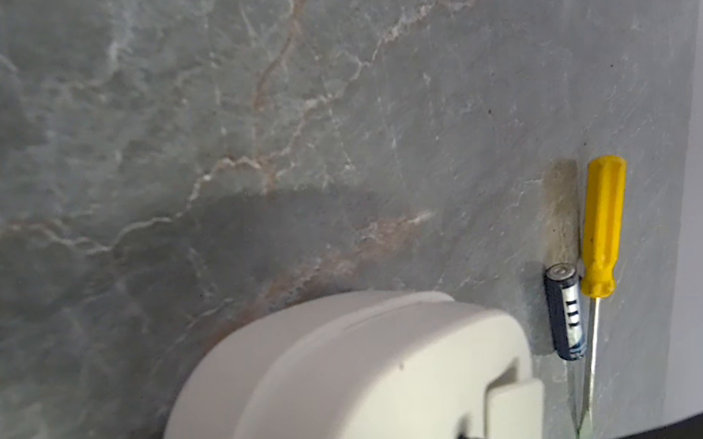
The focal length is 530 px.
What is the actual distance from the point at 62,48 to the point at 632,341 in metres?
0.439

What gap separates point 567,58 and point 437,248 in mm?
136

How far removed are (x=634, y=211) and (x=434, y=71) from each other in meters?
0.285

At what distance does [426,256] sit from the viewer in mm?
169

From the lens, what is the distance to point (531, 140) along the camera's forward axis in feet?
0.767

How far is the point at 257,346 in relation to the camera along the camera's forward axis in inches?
3.77

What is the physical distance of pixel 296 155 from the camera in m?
0.122

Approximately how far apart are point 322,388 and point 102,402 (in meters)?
0.038

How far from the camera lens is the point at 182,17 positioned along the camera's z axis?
0.098m

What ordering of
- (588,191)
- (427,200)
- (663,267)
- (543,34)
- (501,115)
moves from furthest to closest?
(663,267)
(588,191)
(543,34)
(501,115)
(427,200)

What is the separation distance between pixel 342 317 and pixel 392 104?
0.070 meters

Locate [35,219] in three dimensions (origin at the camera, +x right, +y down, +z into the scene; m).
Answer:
(-0.047, 0.000, 0.076)

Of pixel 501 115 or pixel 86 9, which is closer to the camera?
pixel 86 9

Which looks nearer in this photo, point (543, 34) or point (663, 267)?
point (543, 34)

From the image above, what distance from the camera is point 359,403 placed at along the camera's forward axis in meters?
0.075

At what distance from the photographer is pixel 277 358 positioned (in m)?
0.089

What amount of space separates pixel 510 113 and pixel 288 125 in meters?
0.122

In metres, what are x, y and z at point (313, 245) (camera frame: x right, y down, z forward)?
(-0.009, 0.006, 0.126)

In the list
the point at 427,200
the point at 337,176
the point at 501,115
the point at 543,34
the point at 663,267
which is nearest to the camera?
the point at 337,176

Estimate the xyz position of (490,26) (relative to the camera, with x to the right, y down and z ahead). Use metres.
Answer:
(0.046, -0.059, 0.199)

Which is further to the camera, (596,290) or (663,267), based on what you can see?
(663,267)

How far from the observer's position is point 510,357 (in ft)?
0.371

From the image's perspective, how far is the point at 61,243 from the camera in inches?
3.12
